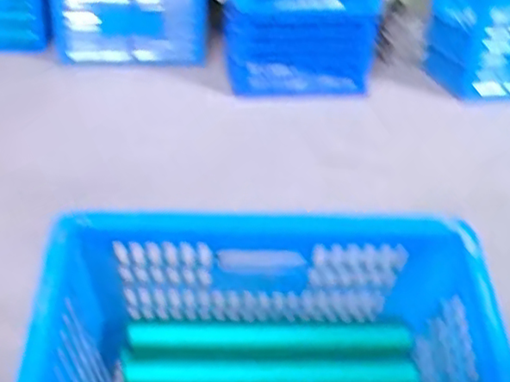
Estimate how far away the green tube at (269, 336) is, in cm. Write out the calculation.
Endpoints: (128, 338), (412, 338)
Physical size ≈ 37.8 cm
Size in the image = 412 - 128 = 284 px
Focal length ≈ 620 px
Distance from the camera = focal length · physical size / size in the image = 620 · 37.8 / 284 = 82.5 cm
